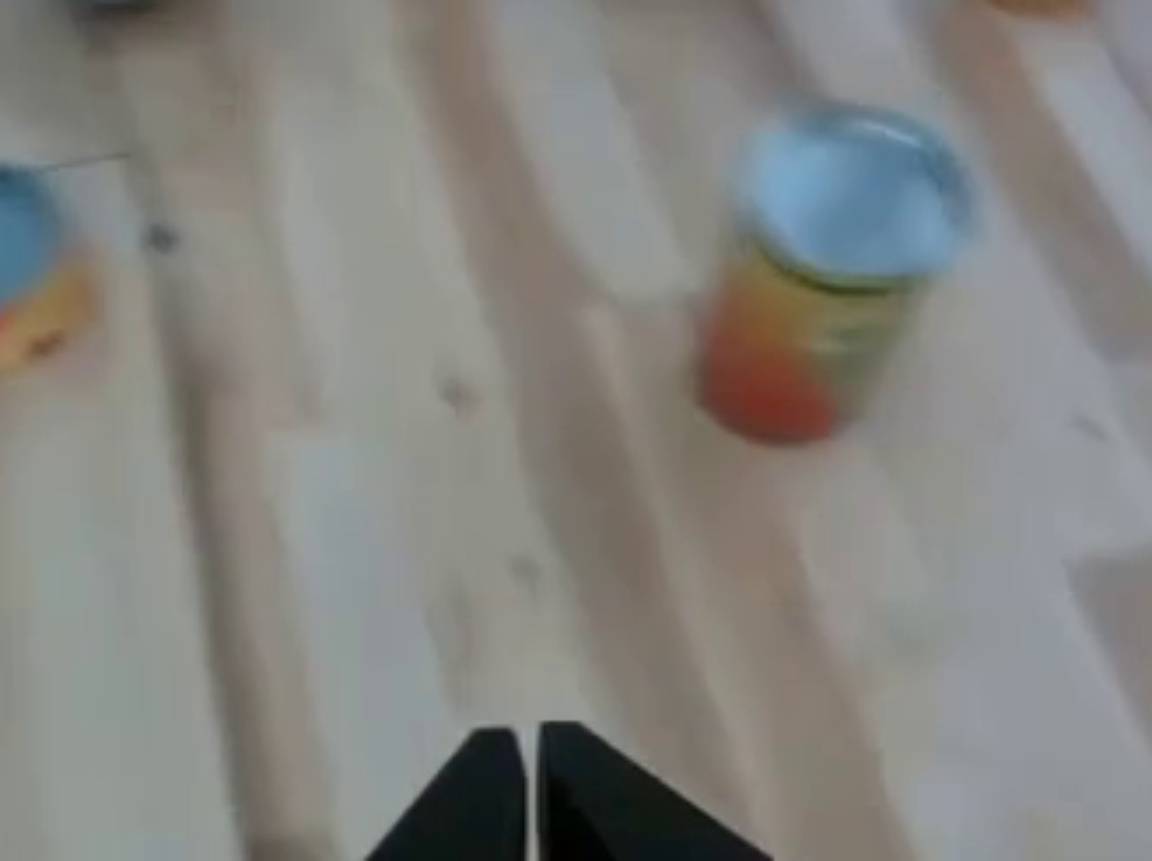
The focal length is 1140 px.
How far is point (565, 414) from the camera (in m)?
0.423
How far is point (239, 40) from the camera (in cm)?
51.1
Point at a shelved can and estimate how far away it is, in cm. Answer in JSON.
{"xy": [849, 183], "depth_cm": 34.0}
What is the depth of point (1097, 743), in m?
0.365
